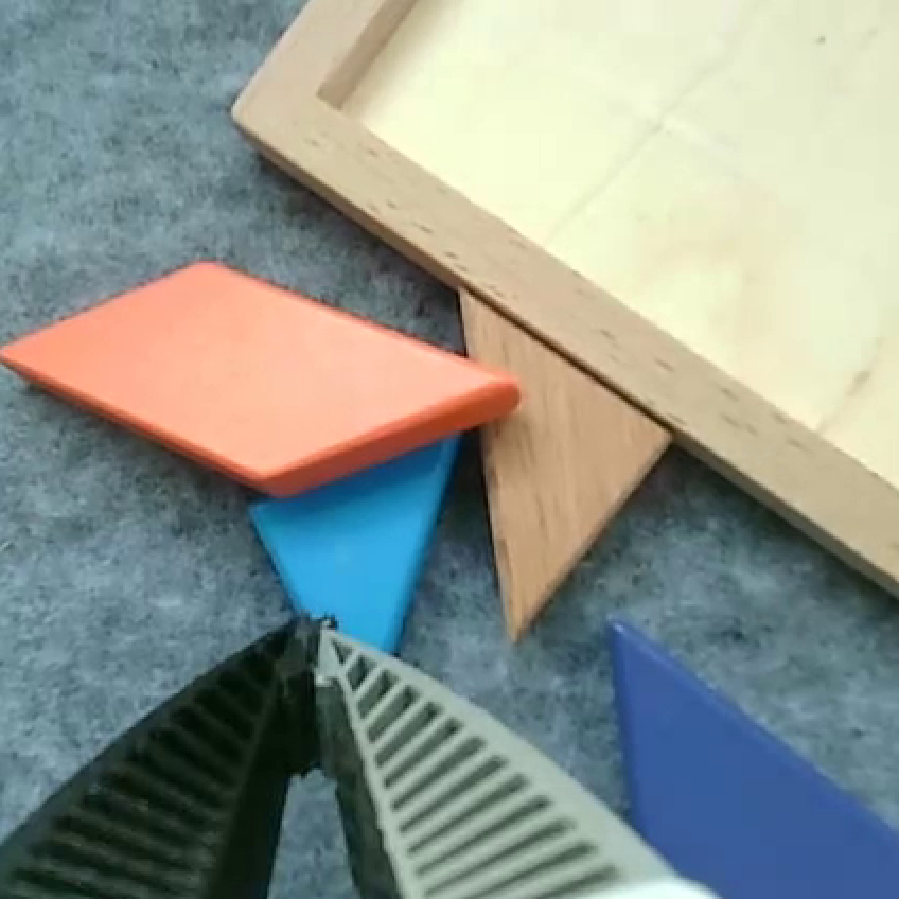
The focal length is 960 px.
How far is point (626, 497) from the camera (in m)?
0.120
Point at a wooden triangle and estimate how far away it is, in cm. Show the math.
Position in the image: (577, 448)
Edges: (487, 466), (669, 441)
Apparent span = sqrt((669 - 487)^2 + (466 - 441)^2) = 184 px
Real span ≈ 2.3 cm
Distance = focal length * real span / apparent span = 960 * 2.3 / 184 = 12.0 cm
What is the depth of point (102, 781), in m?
0.094
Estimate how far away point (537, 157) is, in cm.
13.0
